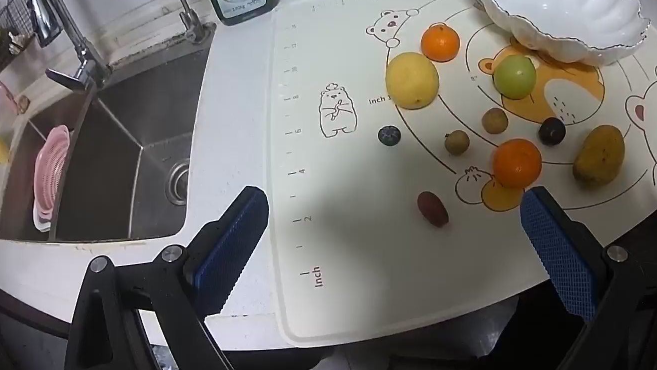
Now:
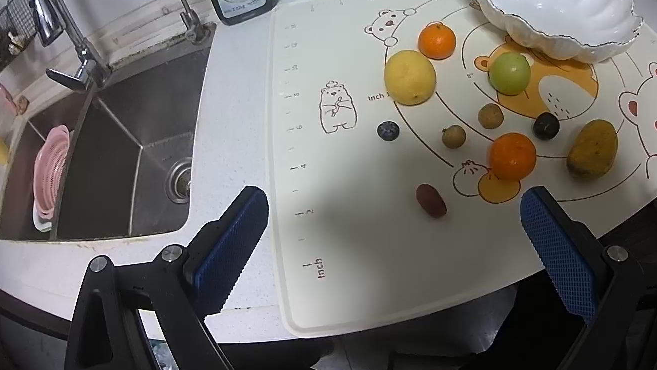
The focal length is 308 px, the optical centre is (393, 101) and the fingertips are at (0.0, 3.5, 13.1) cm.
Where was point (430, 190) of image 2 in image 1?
[432, 197]
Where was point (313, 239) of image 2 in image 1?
[311, 245]
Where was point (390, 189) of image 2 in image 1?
[391, 195]
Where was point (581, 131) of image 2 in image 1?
[587, 136]
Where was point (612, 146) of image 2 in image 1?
[619, 152]
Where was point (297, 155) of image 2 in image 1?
[295, 159]
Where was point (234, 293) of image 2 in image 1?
[232, 297]
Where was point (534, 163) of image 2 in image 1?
[540, 169]
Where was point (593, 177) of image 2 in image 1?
[600, 184]
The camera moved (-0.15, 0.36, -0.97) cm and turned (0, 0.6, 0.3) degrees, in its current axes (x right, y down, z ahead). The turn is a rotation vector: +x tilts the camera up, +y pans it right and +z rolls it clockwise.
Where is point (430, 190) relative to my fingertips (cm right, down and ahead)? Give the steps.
Match in image 1: (432, 197)
Lens distortion: small
Corrected for the turn = (432, 197) rotated by (0, -0.6, -0.3) degrees = (429, 197)
Shift in y = 197 − 190 = 7 px, too small to triangulate
Depth ≈ 25.7 cm
Right of the camera ≈ 3.1 cm
Down from the camera ≈ 7.7 cm
Offset = (right, down, depth) − fingertips = (3.1, 7.7, 25.7) − (0.0, 3.5, 13.1) = (3.1, 4.2, 12.6) cm
Between the fingers? no
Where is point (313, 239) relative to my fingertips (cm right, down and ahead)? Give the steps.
Match in image 1: (311, 245)
Lens distortion: too large to triangulate
Depth ≈ 24.4 cm
Right of the camera ≈ -7.0 cm
Down from the camera ≈ 12.1 cm
Offset = (right, down, depth) − fingertips = (-7.0, 12.1, 24.4) − (0.0, 3.5, 13.1) = (-7.0, 8.6, 11.3) cm
Between the fingers? no
